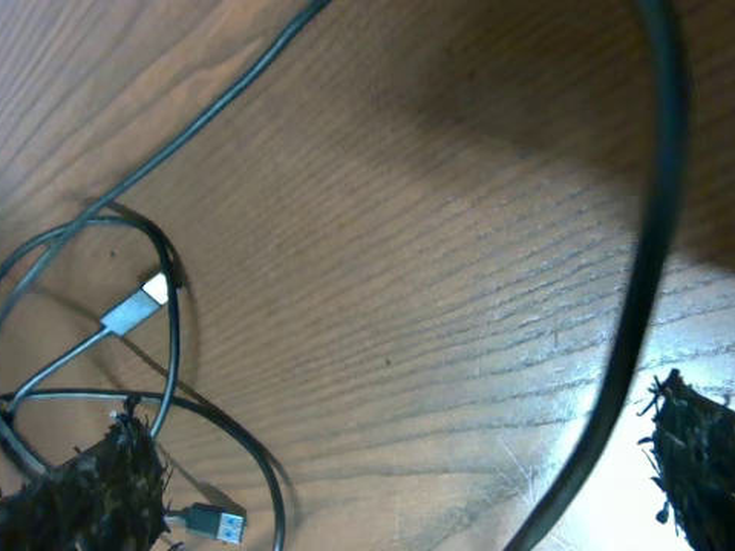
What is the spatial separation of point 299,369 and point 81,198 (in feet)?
0.534

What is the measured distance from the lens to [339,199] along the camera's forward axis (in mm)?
184

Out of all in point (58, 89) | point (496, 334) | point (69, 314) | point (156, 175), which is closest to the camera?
point (496, 334)

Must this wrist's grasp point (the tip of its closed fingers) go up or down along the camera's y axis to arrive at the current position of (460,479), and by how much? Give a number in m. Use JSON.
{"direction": "down", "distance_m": 0.040}

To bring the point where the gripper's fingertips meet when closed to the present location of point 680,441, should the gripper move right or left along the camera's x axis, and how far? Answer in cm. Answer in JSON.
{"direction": "right", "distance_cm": 4.8}

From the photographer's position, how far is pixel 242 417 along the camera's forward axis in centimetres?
24.0

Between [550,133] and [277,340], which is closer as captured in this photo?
[550,133]

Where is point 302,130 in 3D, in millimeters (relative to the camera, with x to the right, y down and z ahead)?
(-24, -54, 187)

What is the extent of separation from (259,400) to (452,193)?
13.4cm

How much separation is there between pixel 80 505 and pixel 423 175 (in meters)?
0.127

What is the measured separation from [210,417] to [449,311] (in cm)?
14.8

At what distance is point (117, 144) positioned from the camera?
0.816ft

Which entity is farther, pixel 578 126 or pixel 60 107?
pixel 60 107

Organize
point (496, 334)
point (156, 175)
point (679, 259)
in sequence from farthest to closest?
point (156, 175), point (496, 334), point (679, 259)

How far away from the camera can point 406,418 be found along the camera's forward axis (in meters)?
0.188

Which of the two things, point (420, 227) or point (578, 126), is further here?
point (420, 227)

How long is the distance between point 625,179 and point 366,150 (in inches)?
3.31

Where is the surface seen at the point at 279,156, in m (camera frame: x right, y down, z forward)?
(-0.034, -0.046, 0.195)

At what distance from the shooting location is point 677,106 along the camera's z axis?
12.2 centimetres

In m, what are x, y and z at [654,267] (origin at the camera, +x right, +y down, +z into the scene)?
(0.079, -0.002, 0.133)

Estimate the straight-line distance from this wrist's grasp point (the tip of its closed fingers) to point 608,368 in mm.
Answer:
84

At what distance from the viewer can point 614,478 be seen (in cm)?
15.0

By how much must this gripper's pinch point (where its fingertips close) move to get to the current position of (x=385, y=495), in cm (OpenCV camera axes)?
(0.3, 5.5, 10.7)

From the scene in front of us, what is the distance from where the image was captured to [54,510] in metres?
0.072

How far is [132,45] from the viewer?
228mm

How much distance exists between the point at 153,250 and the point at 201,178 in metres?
0.053

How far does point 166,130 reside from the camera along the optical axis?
0.227 meters
